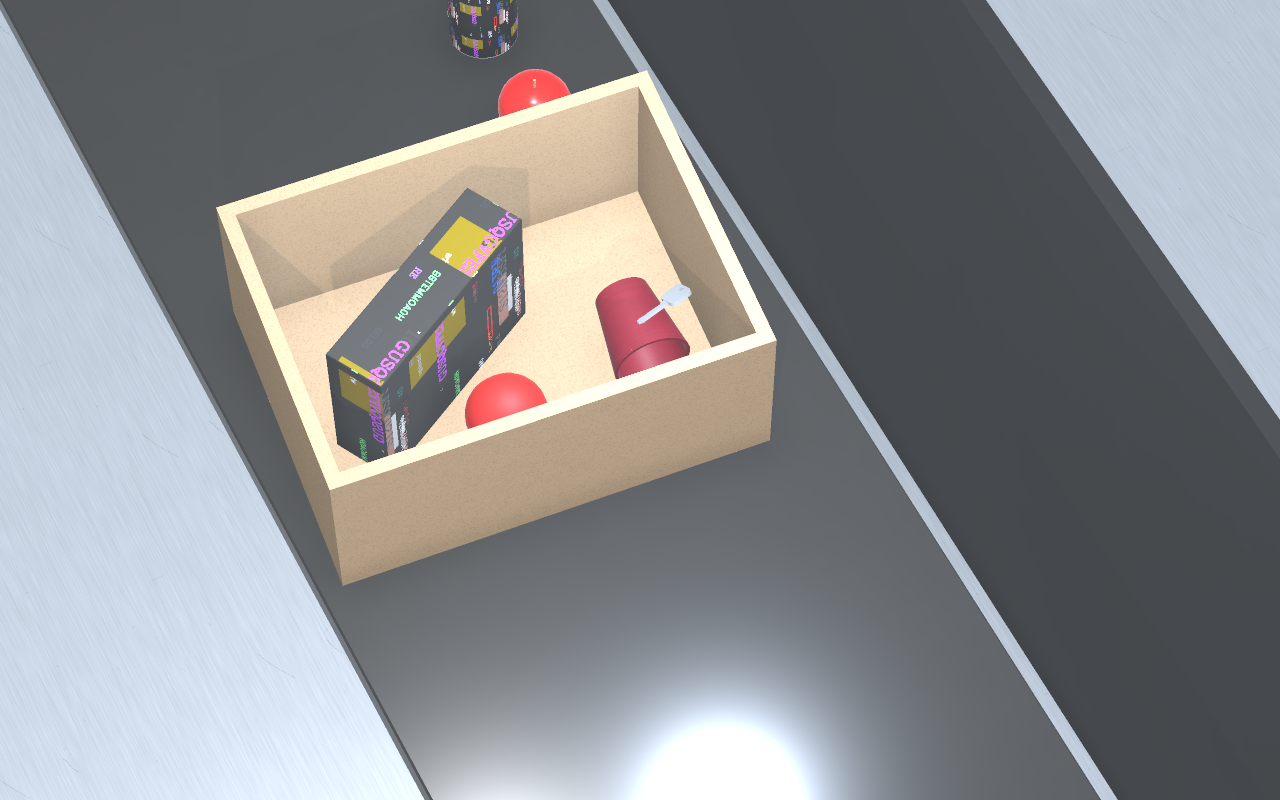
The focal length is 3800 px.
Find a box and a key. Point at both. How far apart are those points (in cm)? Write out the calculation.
Box: at (428, 329), depth ≈ 323.2 cm
Key: at (668, 299), depth ≈ 334.4 cm
Gap across the image ≈ 20.7 cm
Depth gap = 334.4 − 323.2 = 11.2 cm
Total distance = √(gap across the image² + depth gap²) = √(20.7² + 11.2²) = 23.5 cm
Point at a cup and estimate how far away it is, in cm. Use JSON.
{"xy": [632, 336], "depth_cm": 333.3}
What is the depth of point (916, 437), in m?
4.005
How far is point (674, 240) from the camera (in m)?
3.408
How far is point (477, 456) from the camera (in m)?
3.185
